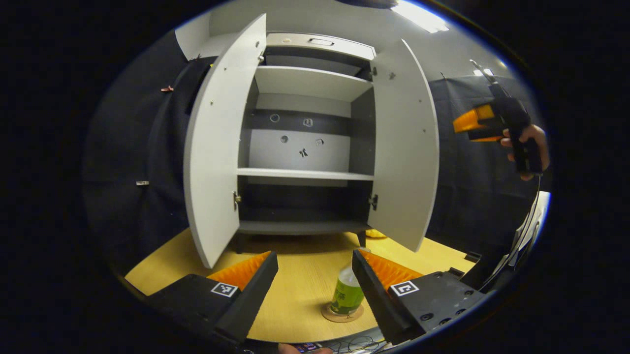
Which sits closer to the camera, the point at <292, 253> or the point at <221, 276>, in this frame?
the point at <221, 276>
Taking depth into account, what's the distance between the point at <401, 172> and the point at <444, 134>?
approximately 1146 millimeters
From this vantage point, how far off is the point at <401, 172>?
approximately 401 millimeters
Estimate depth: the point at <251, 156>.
approximately 699 millimeters
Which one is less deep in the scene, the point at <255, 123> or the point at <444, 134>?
the point at <255, 123>
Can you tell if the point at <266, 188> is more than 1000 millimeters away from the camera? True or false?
false
